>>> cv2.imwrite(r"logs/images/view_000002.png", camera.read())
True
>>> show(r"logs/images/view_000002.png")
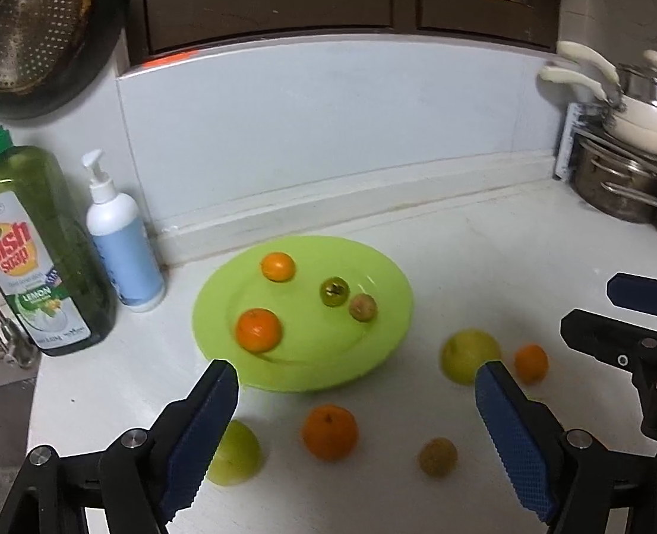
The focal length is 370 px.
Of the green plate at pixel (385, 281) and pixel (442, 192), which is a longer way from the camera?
Pixel (442, 192)

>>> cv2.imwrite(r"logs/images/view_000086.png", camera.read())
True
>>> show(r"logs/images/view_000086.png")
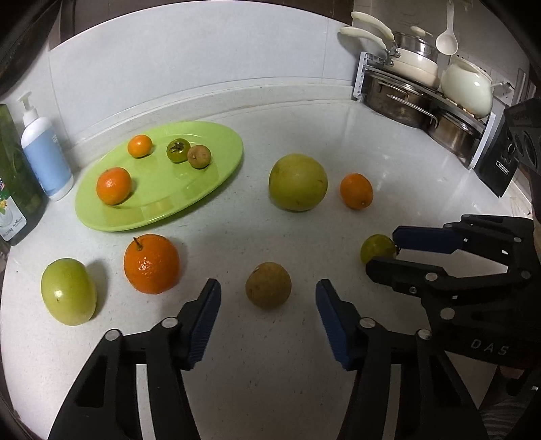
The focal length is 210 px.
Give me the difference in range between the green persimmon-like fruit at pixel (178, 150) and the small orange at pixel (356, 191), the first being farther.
3.6 cm

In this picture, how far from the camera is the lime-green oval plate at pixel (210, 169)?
20.5 cm

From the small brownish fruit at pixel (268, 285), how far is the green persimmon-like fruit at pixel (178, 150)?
18.4 cm

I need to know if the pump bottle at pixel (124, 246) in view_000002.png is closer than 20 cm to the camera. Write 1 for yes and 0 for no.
0

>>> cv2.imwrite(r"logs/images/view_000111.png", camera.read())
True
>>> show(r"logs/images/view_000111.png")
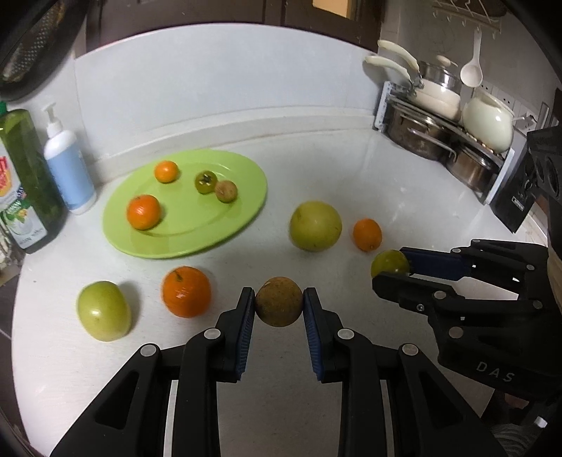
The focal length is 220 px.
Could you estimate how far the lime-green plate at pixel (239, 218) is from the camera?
21.8 cm

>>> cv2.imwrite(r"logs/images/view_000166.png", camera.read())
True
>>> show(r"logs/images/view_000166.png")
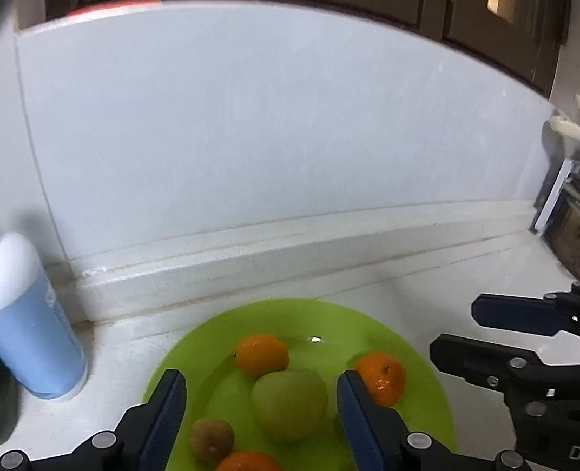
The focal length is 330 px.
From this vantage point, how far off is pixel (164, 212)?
24.8 cm

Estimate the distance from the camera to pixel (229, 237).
28.7 cm

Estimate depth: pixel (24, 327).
13.9 cm

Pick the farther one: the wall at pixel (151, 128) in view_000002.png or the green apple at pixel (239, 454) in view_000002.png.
The wall

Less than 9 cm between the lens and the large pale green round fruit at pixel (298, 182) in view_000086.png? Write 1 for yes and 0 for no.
0

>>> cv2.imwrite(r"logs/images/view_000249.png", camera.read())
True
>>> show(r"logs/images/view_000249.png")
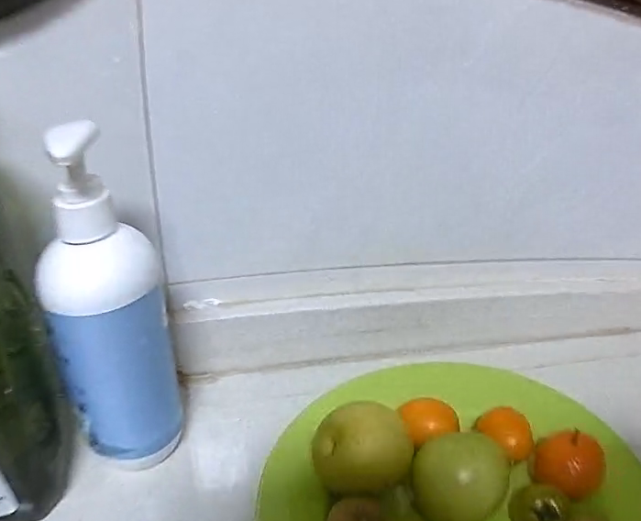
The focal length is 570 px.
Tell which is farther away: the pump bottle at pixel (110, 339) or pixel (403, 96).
Pixel (403, 96)

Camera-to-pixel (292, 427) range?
29.3 cm

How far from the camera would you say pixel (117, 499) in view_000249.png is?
26.8 cm

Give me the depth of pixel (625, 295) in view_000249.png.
40.7 cm

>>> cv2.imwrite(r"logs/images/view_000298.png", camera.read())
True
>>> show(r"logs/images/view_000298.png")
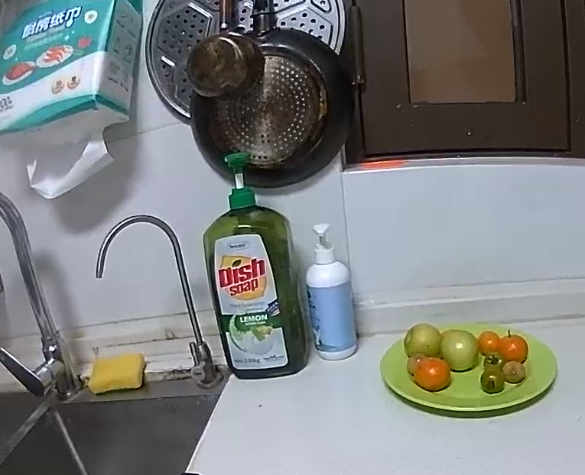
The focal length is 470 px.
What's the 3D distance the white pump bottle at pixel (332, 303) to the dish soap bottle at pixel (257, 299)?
10.0 cm

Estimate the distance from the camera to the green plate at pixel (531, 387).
45.4 cm

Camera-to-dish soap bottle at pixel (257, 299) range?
58.8 cm

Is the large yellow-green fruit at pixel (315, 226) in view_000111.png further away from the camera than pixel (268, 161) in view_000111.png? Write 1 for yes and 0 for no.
0

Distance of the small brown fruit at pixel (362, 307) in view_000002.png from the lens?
33.7 cm

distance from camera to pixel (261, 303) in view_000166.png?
26.9 cm

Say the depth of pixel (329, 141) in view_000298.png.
63.3 cm

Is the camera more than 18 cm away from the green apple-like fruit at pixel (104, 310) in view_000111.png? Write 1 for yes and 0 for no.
0

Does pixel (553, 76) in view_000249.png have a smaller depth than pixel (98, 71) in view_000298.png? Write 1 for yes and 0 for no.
1

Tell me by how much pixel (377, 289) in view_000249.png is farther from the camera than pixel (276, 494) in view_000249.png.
11.9 cm

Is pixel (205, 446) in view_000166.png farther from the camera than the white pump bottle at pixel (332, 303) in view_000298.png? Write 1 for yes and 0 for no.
0

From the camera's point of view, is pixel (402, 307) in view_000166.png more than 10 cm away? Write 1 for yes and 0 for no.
1

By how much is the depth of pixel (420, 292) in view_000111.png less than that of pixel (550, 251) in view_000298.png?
54.7 cm

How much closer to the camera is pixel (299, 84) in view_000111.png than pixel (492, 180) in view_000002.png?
19.4 cm

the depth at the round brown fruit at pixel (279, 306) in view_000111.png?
10.6 cm

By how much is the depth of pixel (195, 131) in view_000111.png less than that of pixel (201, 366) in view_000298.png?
30.0 cm

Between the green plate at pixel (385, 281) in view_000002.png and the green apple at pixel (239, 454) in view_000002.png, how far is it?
23.1 cm

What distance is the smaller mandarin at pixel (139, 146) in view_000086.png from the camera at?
22.3 cm

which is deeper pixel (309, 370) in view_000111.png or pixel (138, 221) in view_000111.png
Pixel (138, 221) in view_000111.png

